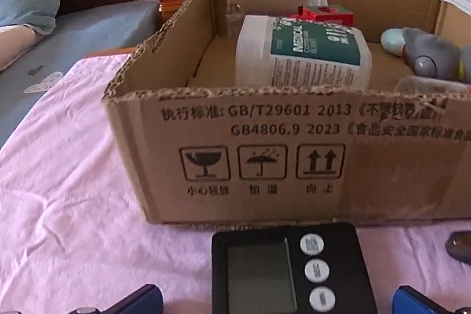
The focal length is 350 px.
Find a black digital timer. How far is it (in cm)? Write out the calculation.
Pixel: (290, 278)
Edges: (212, 285), (367, 273)
Apparent span = sqrt((367 - 212)^2 + (285 - 273)^2) = 155 px
True span ≈ 6.7 cm
Depth = focal length * true span / apparent span = 350 * 6.7 / 155 = 15.1 cm
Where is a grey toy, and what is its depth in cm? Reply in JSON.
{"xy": [448, 57], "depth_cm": 21.8}
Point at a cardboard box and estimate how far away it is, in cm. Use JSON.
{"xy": [448, 176], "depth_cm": 15.3}
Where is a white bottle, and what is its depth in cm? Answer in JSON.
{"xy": [306, 52], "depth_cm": 19.3}
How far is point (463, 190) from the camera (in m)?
0.160
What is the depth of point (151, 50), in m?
0.165
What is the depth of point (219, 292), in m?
0.144
